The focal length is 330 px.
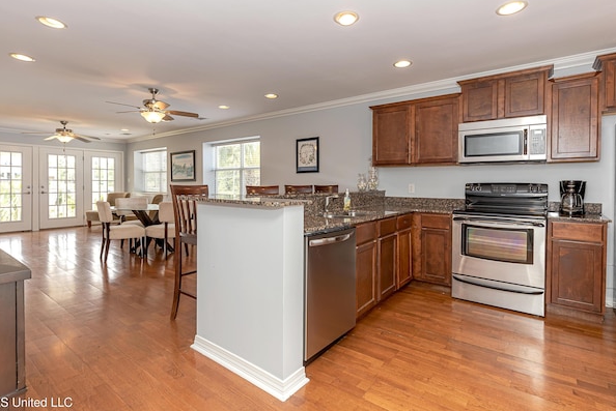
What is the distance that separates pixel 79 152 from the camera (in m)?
8.60

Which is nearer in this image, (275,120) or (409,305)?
(409,305)

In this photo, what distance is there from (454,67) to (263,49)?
1.99 metres

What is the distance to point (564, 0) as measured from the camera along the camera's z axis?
2150 mm

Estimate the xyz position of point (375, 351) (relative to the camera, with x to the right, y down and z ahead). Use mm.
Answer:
(471, 1010, 2307)

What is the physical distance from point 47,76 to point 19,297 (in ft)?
13.0

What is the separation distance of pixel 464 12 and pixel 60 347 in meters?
3.66

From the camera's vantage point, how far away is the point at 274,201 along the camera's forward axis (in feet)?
6.11

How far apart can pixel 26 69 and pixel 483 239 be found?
5047 mm

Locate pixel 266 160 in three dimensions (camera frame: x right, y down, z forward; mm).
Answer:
(-745, -795, 5931)

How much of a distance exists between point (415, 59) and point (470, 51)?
490mm

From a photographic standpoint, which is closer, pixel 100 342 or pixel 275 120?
pixel 100 342

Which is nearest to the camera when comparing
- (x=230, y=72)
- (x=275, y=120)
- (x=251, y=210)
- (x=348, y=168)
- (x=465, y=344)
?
(x=251, y=210)

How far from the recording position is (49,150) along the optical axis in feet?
26.6

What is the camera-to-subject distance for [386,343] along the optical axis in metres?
2.42

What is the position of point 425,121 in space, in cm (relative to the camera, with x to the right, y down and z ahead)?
(135, -97, 379)

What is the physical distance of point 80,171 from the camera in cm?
866

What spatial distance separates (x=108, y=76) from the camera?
3750mm

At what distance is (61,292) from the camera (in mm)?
3465

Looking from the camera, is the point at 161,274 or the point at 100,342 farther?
the point at 161,274

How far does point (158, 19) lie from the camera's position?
2.46m

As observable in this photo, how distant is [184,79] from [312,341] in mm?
3273

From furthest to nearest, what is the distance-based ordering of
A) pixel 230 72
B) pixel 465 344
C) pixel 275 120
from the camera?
pixel 275 120
pixel 230 72
pixel 465 344
